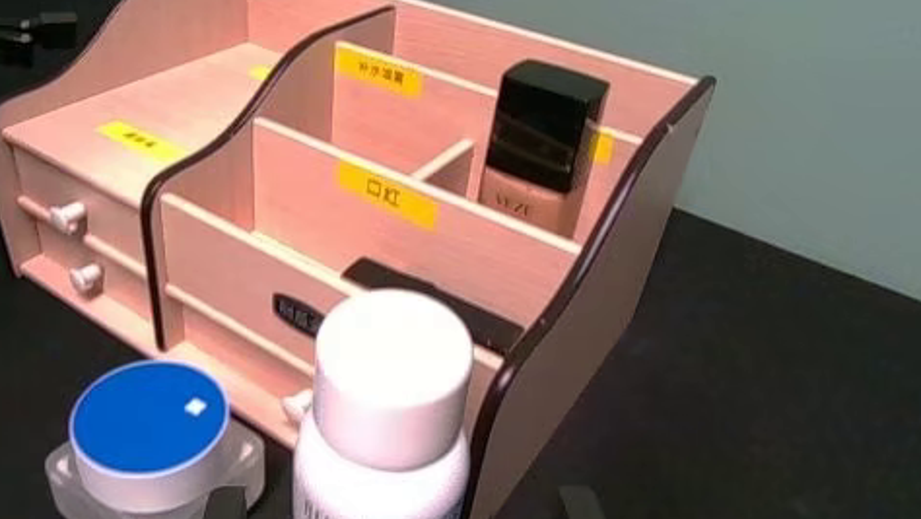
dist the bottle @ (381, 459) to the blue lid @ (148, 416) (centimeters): 12
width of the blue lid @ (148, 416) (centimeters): 5
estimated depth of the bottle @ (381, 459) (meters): 0.17
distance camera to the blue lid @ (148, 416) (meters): 0.26
